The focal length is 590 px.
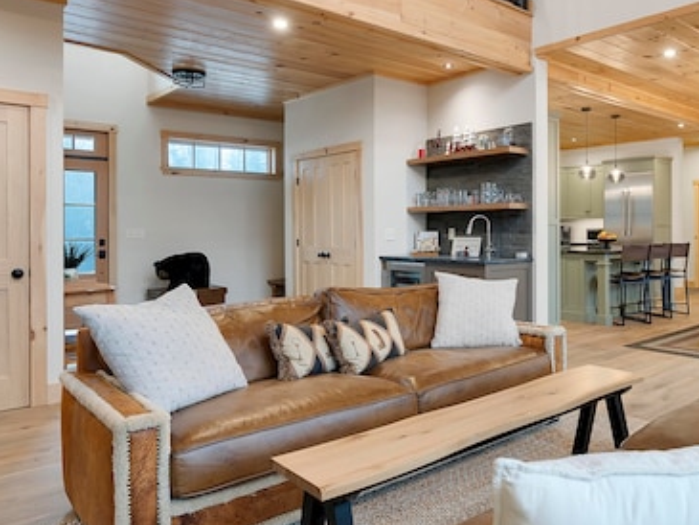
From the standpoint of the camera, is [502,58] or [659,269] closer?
[502,58]

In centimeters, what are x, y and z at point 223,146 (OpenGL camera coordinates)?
(-162, 155, -811)

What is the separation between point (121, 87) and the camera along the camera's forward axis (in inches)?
292

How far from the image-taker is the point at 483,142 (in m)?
5.28

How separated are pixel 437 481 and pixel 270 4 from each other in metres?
2.94

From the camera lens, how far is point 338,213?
20.2 feet

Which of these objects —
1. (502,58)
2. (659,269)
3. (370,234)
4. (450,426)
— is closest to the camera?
(450,426)

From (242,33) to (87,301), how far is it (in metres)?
2.67

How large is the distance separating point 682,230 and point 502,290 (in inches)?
308

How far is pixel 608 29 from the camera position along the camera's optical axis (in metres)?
4.19

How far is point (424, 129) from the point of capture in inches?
236

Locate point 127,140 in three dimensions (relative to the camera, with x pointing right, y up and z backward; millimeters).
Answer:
(-2567, 1458, -7445)

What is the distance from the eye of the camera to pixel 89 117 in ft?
23.8

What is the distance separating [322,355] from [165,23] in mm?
3011

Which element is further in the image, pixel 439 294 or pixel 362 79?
pixel 362 79

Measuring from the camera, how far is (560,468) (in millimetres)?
745

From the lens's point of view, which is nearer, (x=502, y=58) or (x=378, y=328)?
(x=378, y=328)

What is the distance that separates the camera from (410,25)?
13.2 ft

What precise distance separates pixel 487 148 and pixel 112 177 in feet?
14.9

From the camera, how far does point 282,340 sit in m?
2.80

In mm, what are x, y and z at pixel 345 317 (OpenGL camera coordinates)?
(-4, -283, -3150)

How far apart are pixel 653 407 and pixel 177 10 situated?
4.12m

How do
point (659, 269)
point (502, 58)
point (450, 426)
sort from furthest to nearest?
1. point (659, 269)
2. point (502, 58)
3. point (450, 426)
